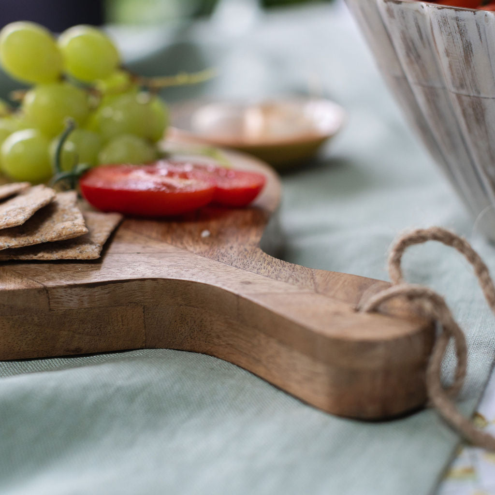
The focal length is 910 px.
Please tell me the depth of the green grape seen at <55, 107> as seen from the camera. A rough figure will do. Reply in plain English.
Answer:
I'd estimate 33 cm.
What's the depth of the grape stem seen at <173, 80> in this frame? A rough figure will do. Reply in plain English.
Answer:
Depth: 36 cm.
Of the small wooden dish and pixel <220, 372>, which sits deeper in the scene? Reply in plain English.
Answer:
The small wooden dish, I'd say.
Please report the distance between the lens and pixel <361, 357>. A rough figure will do. Reply in plain English.
Answer:
23 cm or so.
